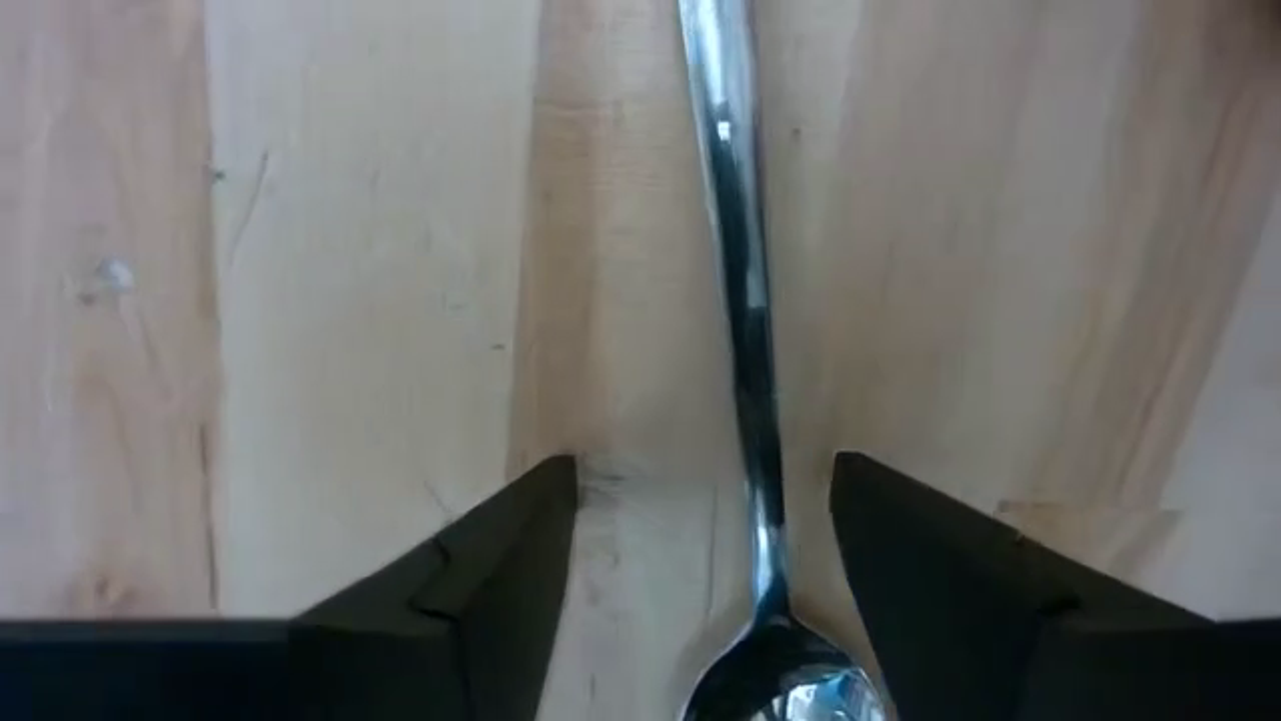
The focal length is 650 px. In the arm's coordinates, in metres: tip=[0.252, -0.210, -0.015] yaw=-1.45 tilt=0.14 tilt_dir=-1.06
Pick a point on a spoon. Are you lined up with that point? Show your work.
Spoon: at (739, 301)
Where the gripper would land: (706, 479)
Offset right in the picture ≈ 0.004 m
Offset up in the picture ≈ 0.031 m
Picture right, in the arm's axes = (cos(yaw), sin(yaw)) = (cos(-1.45), sin(-1.45)) = (0.121, -0.993)
Picture up, in the arm's axes = (-sin(yaw), cos(yaw)) = (0.993, 0.121)
Move = offset right × picture right + offset up × picture up = 0.004 × (0.121, -0.993) + 0.031 × (0.993, 0.121) = (0.031, 0.000) m
Goal = tip + move = (0.252, -0.210) + (0.031, 0.000) = (0.283, -0.210) m
Distance to move = √(0.031² + 0.000²) = 0.031 m
Lined up (within 0.02 m)? 0.031 ≥ 0.02, so no
